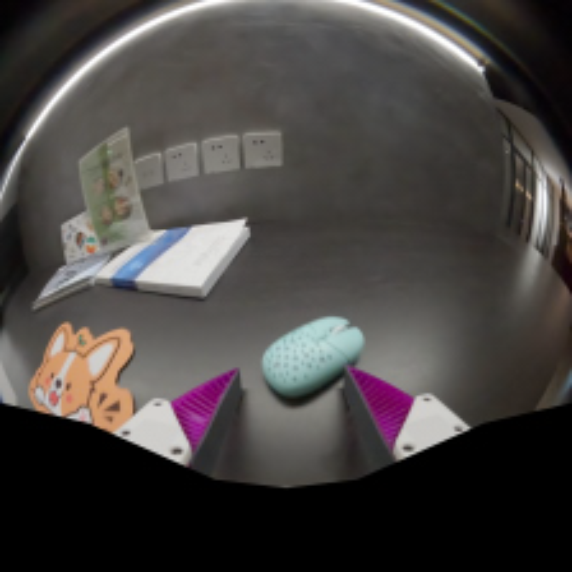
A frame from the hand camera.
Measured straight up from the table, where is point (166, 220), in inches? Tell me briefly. Its height is 1.7 inches.
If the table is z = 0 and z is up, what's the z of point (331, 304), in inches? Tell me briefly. It's 0.0 inches up.
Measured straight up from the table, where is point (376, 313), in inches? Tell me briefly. It's 0.0 inches up.
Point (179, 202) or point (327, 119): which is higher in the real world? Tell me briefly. Point (327, 119) is higher.
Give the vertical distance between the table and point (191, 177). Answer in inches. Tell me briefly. It's 5.8 inches up.
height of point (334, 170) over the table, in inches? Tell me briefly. It's 5.3 inches up.
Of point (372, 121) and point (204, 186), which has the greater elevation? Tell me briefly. Point (372, 121) is higher.
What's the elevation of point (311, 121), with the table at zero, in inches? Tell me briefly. Its height is 10.4 inches.
